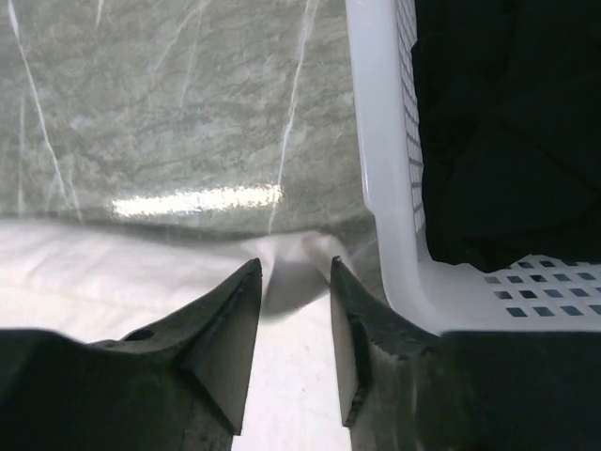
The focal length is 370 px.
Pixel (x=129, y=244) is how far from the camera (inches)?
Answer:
10.6
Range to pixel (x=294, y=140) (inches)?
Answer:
9.7
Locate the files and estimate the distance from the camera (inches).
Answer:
not found
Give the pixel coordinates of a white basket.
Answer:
(x=385, y=188)
